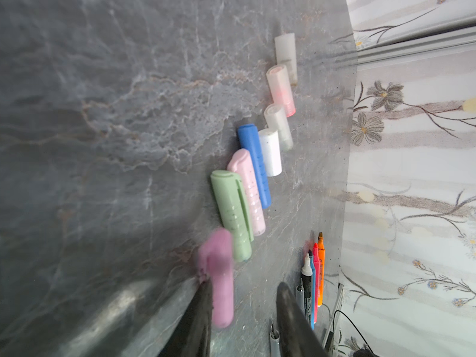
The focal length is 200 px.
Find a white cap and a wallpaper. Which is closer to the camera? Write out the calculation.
White cap: at (275, 116), depth ≈ 14.8 cm
Wallpaper: at (432, 264), depth ≈ 58.2 cm
Depths: 14.8 < 58.2
Closer to the camera: white cap
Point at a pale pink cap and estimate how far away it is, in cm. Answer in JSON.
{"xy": [277, 74], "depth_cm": 14.5}
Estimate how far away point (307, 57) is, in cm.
22.4
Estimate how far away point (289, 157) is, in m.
0.203
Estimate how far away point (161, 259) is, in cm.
8.8
